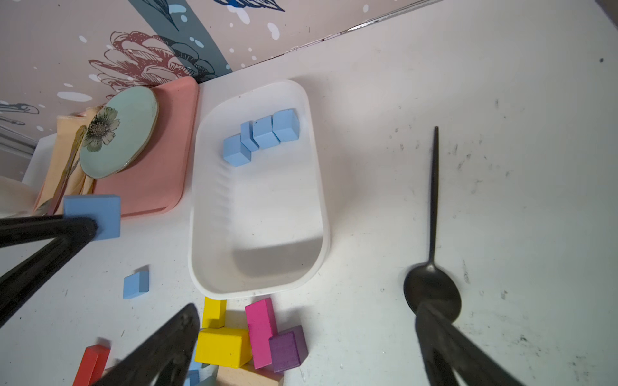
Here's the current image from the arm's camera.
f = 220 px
- Turning the camera which way, right or left, would succeed in moving the black spoon located at (x=428, y=284) toward the centre of the frame?
[1] left
[2] right
- 2
- Laying a cloth over one half of the frame, right or left, which half leaves the part of the pink tray located at (x=149, y=185) covered?
[1] right
[2] left
- 2
